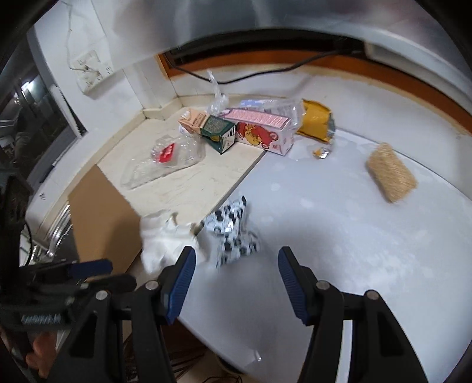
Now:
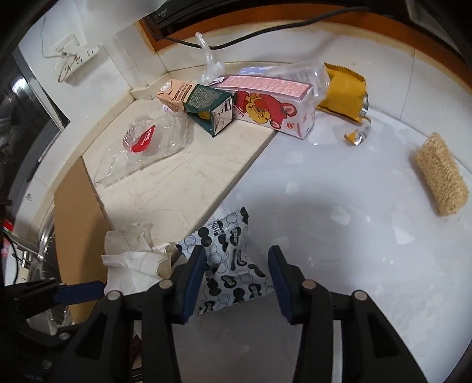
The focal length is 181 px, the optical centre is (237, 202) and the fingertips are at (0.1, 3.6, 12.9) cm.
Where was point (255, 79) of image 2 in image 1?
[251, 113]
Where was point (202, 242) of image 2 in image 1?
[217, 219]
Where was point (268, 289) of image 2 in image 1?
[261, 246]
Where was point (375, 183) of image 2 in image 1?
[334, 183]
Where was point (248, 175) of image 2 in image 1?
[246, 179]
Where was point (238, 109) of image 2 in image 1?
[239, 135]
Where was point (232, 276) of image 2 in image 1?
[239, 239]
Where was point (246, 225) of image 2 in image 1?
[245, 207]
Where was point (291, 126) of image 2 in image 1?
[275, 147]
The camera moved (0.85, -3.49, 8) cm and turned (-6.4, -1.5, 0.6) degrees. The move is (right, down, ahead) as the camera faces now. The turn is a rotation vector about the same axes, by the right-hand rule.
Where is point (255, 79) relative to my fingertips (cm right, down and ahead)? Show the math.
Match in image 1: (251, 113)
Lens distortion: too large to triangulate
Depth ≈ 16.6 cm
Right of the camera ≈ 1.9 cm
Down from the camera ≈ -13.6 cm
Offset = (right, down, depth) − fingertips = (1.9, -13.6, 16.6) − (0.1, 3.6, 12.9) = (1.8, -17.2, 3.7) cm
Would closing now pinch that exact spot? no
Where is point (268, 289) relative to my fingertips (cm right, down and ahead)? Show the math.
Match in image 1: (261, 246)
Lens distortion: too large to triangulate
Depth ≈ 11.1 cm
Right of the camera ≈ 2.1 cm
Down from the camera ≈ 5.9 cm
Offset = (right, down, depth) − fingertips = (2.1, 5.9, 11.1) − (0.1, 3.6, 12.9) = (2.0, 2.3, -1.8) cm
Would closing now pinch that exact spot? maybe
